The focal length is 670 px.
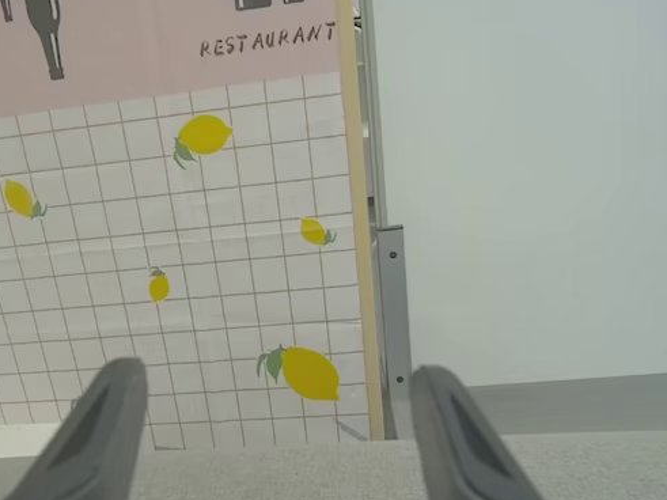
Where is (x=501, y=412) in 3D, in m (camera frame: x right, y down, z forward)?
(0.285, 0.277, 1.169)

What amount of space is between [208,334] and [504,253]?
48.0 cm

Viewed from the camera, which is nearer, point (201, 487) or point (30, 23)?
point (201, 487)

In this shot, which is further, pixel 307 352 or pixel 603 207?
pixel 603 207

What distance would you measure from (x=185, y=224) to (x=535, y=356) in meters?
0.613

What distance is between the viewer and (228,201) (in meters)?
0.929

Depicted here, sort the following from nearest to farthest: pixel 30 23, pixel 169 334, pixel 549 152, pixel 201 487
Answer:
pixel 201 487 < pixel 30 23 < pixel 169 334 < pixel 549 152

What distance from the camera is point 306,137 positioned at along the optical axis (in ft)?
2.977

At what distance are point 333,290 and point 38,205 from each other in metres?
0.440

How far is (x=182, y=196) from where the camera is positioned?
929 mm

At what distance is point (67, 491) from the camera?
80 mm

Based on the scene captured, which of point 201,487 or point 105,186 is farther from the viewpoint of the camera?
point 105,186

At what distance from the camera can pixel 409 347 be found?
3.638 ft

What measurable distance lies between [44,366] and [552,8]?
0.911 metres

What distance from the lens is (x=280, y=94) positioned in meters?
0.896

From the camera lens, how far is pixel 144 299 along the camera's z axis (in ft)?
3.173

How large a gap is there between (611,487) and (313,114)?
0.618 m

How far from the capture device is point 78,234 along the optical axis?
946mm

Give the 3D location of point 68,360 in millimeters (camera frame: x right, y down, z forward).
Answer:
(-410, 170, 996)

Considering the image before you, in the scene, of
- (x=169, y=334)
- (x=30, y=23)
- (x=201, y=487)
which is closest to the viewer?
(x=201, y=487)

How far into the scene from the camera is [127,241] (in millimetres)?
948

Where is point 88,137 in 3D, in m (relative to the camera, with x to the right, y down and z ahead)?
(-0.337, -0.156, 0.914)

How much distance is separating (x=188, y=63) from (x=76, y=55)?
0.498 ft
